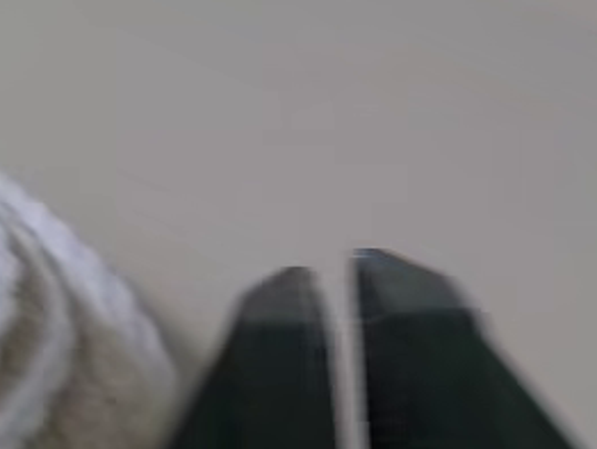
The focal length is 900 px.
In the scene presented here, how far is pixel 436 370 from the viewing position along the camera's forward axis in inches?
2.90

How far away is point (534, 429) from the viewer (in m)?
0.071

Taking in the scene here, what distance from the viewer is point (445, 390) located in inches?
2.84

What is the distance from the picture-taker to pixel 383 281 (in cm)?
8.6

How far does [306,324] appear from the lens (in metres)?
0.078
